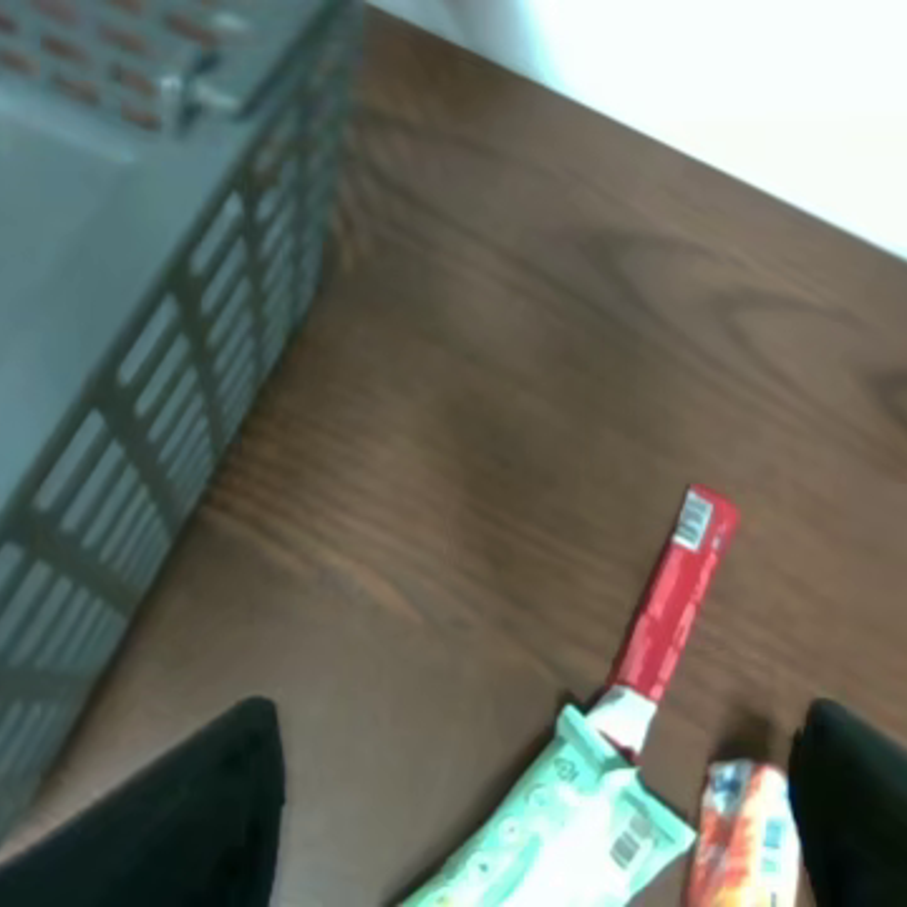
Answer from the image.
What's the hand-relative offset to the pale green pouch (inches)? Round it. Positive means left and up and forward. [-1, -10, 7]
